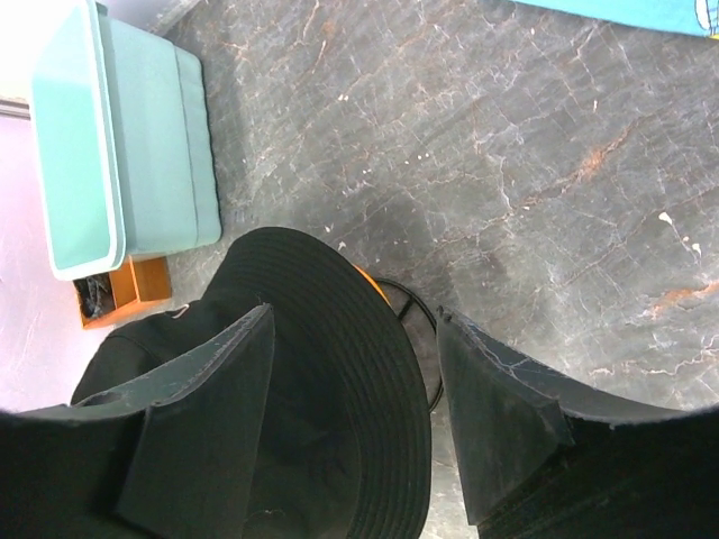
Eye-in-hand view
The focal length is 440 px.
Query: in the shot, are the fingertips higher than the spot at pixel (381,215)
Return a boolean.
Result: false
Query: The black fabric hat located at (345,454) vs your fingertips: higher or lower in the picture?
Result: lower
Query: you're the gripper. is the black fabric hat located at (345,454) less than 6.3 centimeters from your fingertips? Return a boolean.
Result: false
